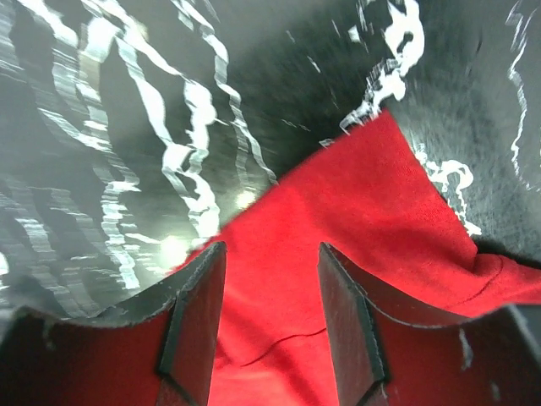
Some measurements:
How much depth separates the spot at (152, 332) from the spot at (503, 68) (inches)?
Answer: Around 3.3 inches, I think.
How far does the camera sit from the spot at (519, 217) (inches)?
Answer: 6.5 inches.
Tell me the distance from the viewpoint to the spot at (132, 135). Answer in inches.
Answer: Somewhere near 7.4 inches.
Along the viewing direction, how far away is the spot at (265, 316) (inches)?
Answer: 8.4 inches from the camera.
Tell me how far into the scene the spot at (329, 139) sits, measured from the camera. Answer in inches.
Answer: Roughly 6.7 inches from the viewpoint.
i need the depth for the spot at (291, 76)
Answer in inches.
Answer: Close to 6.4 inches.
